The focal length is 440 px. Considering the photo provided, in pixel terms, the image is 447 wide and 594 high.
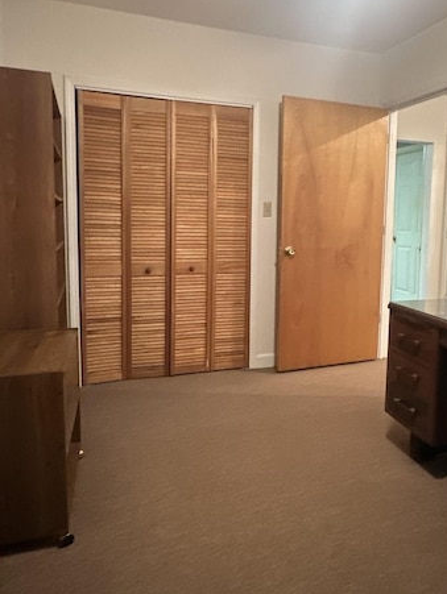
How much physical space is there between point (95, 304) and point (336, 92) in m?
2.38

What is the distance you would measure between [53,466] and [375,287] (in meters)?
2.59

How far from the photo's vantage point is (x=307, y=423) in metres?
2.54

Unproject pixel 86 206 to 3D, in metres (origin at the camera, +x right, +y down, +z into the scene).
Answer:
(-0.87, -0.60, 2.92)

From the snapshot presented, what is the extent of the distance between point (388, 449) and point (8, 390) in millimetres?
1759

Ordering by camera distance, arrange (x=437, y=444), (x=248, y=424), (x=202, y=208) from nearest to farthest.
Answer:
(x=437, y=444)
(x=248, y=424)
(x=202, y=208)

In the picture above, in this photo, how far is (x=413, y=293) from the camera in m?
4.83

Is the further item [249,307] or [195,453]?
[249,307]

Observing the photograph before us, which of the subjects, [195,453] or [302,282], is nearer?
[195,453]

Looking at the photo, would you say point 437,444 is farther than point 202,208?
No

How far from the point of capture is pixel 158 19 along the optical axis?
2.80m

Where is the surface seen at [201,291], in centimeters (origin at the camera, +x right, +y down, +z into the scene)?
(-15, -5, 323)

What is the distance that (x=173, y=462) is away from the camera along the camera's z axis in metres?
2.20

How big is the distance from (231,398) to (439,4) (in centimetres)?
271

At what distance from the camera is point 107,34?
2745mm

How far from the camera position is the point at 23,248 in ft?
6.46

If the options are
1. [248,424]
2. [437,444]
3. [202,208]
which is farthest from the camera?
[202,208]

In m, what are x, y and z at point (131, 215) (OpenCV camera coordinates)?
(-0.60, -0.56, 2.99)

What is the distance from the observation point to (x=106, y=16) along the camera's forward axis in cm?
273

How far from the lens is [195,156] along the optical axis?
3019mm

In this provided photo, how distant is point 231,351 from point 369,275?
1218mm

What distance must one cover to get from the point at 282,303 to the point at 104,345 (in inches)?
49.6

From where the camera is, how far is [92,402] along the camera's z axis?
9.41ft
